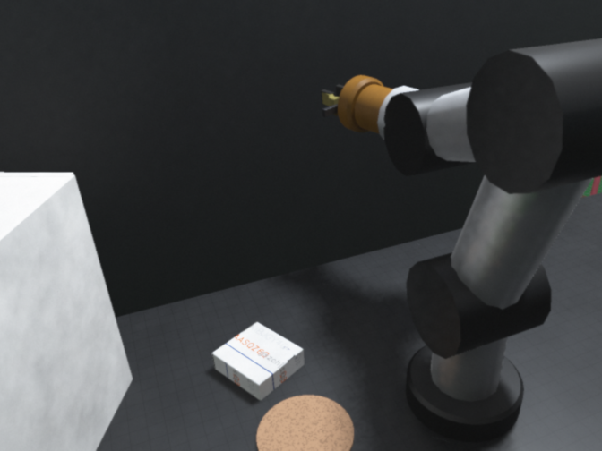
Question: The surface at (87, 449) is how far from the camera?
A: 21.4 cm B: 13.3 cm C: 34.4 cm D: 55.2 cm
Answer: D

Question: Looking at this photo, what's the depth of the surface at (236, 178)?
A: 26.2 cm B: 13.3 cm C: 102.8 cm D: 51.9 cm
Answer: C

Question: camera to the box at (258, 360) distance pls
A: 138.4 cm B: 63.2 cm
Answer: B

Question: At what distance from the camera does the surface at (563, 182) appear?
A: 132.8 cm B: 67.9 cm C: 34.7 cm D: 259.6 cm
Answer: C

